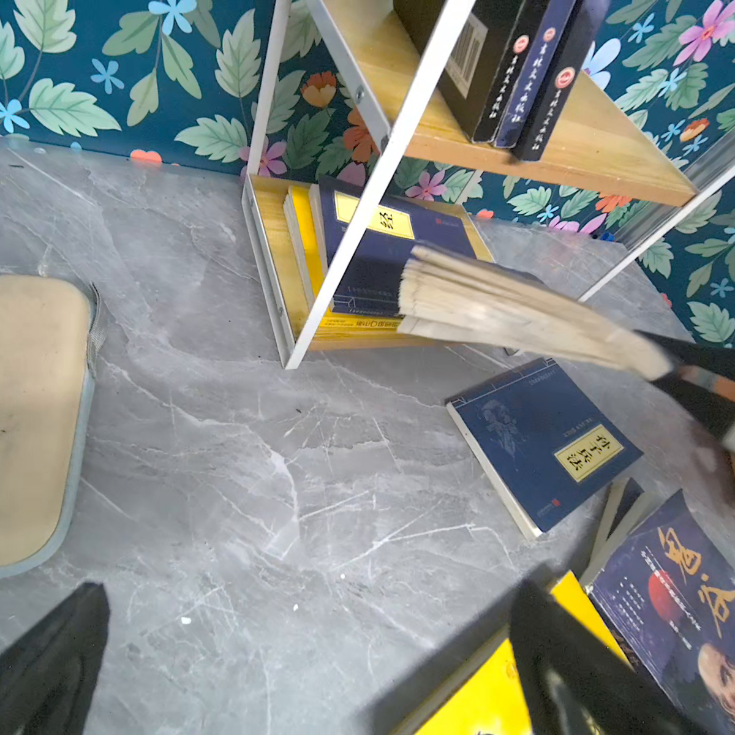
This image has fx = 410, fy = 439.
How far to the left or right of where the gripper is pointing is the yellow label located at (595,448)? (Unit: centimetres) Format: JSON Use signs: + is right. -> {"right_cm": 29.6}
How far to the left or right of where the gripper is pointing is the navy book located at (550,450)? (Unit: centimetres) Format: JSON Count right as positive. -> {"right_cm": 23.9}
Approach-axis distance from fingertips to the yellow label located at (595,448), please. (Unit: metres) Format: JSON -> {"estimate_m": 0.279}
